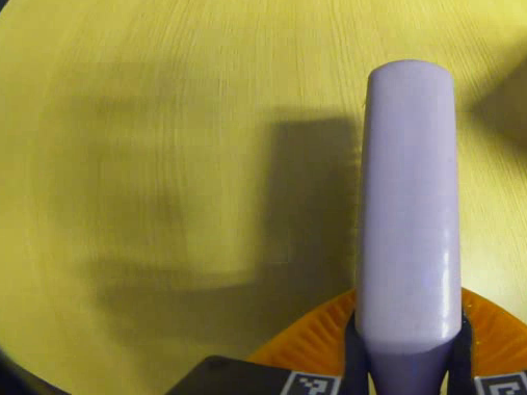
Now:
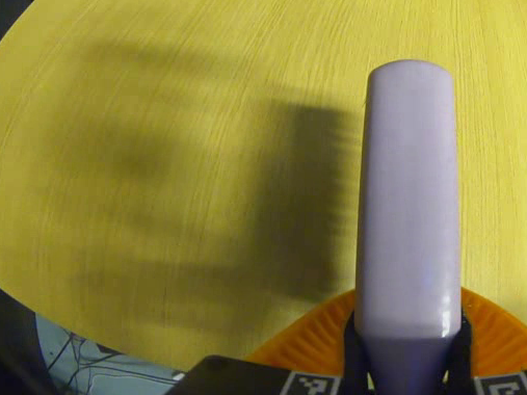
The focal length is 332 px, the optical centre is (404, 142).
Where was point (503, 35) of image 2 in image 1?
out of view
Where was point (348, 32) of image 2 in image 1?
[199, 56]
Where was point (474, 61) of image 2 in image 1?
[362, 33]
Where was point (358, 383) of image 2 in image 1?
on the gripper
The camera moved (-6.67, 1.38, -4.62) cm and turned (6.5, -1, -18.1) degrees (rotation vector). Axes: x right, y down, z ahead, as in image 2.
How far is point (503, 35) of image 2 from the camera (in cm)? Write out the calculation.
In image 1: out of view, so can't triangulate
Depth by eye ≈ 34.4 cm
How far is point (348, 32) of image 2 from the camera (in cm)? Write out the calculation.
In image 1: (199, 56)
Lens distortion: too large to triangulate
Depth by eye ≈ 24.1 cm
